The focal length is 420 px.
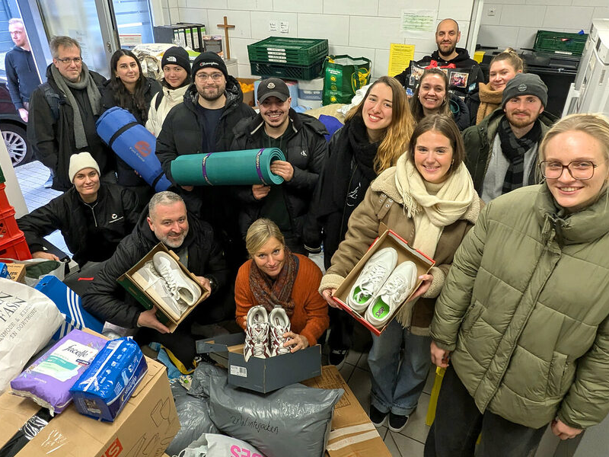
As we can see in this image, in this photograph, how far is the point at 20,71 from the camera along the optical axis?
436 cm

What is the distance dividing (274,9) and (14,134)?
3.10 metres

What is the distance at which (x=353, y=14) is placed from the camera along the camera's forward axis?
14.2 ft

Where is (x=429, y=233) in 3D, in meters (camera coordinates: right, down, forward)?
(0.47, 0.02, 1.59)

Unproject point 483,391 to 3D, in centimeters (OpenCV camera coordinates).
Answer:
(61, 56, 144)

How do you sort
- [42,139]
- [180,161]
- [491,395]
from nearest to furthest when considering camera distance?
[491,395], [180,161], [42,139]

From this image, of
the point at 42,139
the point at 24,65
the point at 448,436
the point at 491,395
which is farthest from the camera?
the point at 24,65

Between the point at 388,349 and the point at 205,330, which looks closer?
the point at 388,349

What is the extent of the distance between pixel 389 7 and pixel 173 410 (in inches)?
162

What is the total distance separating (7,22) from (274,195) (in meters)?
6.94

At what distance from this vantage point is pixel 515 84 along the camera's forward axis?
174cm

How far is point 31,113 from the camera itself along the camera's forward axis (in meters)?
2.84

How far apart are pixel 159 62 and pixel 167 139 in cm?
196

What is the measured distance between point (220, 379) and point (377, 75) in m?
3.68

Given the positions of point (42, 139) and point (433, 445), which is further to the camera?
point (42, 139)

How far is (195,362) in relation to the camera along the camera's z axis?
2131 millimetres

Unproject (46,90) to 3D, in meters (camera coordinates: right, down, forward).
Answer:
(-1.69, -0.91, 2.82)

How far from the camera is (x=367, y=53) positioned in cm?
444

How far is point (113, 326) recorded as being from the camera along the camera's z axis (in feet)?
7.31

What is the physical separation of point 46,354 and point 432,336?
4.20 feet

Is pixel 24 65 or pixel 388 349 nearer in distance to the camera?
pixel 388 349

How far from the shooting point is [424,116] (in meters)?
2.26

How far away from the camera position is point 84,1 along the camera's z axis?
476 cm
